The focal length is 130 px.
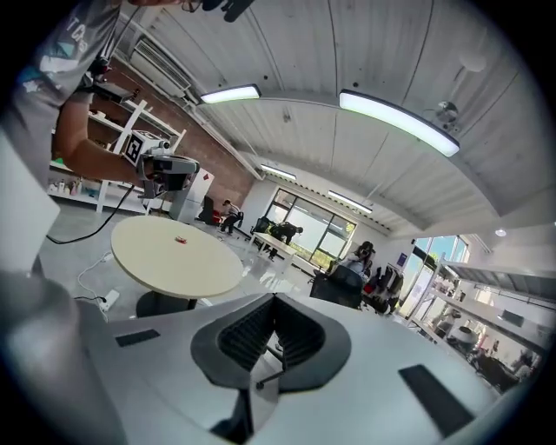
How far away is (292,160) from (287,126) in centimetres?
123.4

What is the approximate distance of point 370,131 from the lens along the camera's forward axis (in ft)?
4.520

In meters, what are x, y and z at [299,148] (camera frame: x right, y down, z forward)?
(0.585, -1.875, 2.788)

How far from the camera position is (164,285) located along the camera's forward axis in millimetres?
475

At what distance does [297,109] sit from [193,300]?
2973 mm

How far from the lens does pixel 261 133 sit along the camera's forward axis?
9.429 ft

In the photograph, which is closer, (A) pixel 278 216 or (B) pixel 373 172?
(B) pixel 373 172

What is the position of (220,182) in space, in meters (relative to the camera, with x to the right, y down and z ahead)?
(-1.970, -1.626, 4.433)

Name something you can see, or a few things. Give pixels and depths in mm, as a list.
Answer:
- table (166, 262): 627 mm

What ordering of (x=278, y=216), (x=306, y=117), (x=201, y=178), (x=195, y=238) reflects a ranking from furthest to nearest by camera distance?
(x=278, y=216) → (x=201, y=178) → (x=306, y=117) → (x=195, y=238)

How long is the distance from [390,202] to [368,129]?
6.567 feet

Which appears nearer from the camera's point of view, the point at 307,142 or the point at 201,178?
the point at 307,142

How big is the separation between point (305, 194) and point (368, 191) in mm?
2545

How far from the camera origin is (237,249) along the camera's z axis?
371.9 cm

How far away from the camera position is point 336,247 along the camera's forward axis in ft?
14.628

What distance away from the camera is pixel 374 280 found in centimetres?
382.7

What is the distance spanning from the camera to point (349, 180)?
288.2cm

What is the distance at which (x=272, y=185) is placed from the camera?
5.390m
